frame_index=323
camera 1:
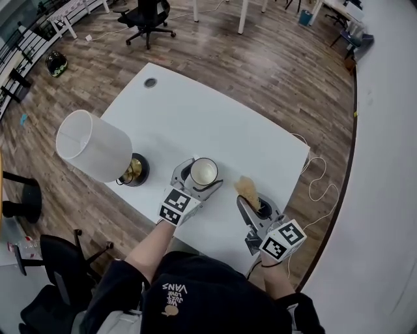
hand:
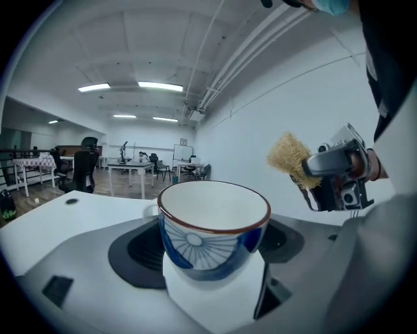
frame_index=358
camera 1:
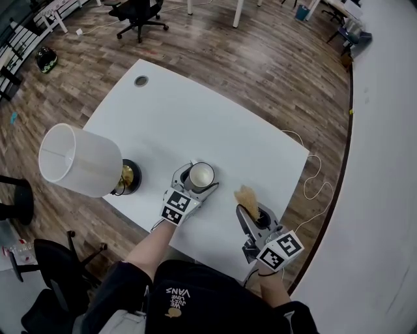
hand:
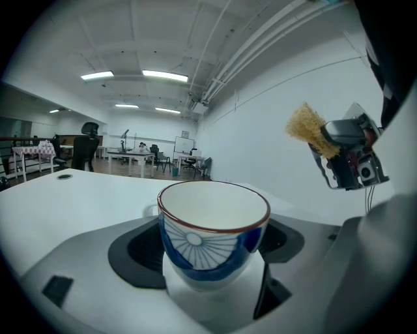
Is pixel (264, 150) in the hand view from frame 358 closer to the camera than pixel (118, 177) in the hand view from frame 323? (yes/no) Yes
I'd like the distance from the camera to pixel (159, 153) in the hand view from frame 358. ~3.57 metres
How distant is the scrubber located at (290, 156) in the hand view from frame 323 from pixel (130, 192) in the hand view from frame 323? ~3.01 metres
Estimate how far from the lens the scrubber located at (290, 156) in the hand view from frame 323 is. ~0.10 metres
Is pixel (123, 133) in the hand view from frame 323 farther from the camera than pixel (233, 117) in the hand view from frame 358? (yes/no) Yes
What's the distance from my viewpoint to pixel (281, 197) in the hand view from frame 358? ~1.11 metres
